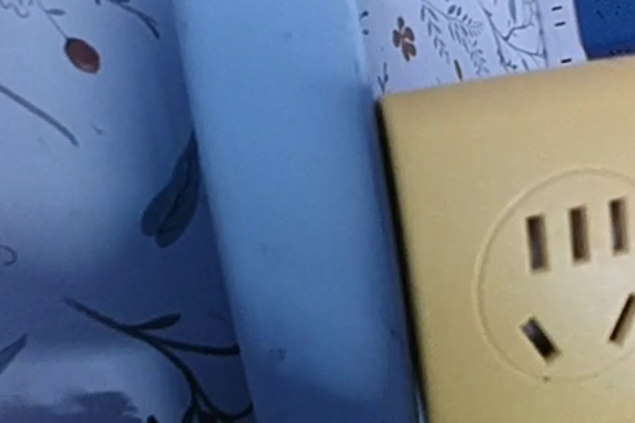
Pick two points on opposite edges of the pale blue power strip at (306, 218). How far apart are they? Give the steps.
Physical size ≈ 2.5 cm
Edge pixels: (217, 234), (387, 204)
Size in pixels = √((387 - 217)² + (234 - 204)²) = 173 px
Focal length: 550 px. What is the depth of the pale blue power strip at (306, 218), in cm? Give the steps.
Depth = focal length × physical size / size in pixels = 550 × 2.5 / 173 = 7.9 cm
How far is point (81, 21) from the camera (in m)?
0.10
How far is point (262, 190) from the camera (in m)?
0.08
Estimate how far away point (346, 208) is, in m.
0.07
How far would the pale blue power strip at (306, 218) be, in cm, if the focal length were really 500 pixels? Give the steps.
Depth = focal length × physical size / size in pixels = 500 × 2.5 / 173 = 7.2 cm
